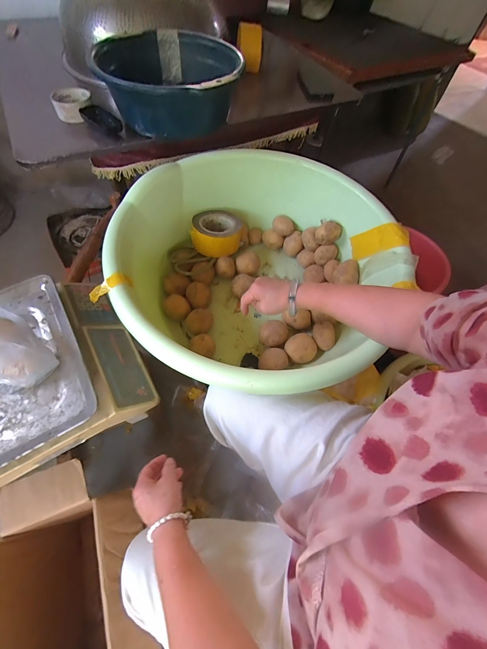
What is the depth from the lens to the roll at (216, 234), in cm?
69.0
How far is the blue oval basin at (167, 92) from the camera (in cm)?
62.6
